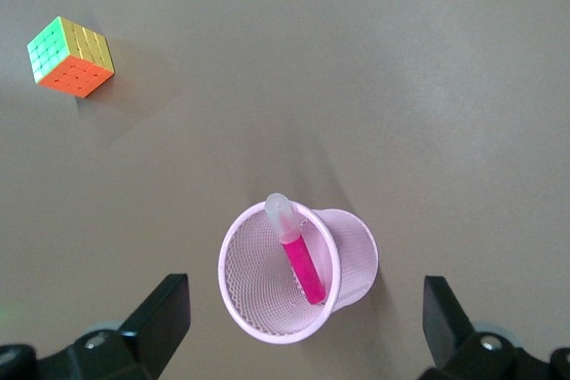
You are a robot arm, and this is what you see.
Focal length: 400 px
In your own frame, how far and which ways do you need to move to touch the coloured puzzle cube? left 27.9 cm; up 14.1 cm; forward 28.5 cm
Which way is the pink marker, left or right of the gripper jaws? left
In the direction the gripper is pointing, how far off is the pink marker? 11.5 cm
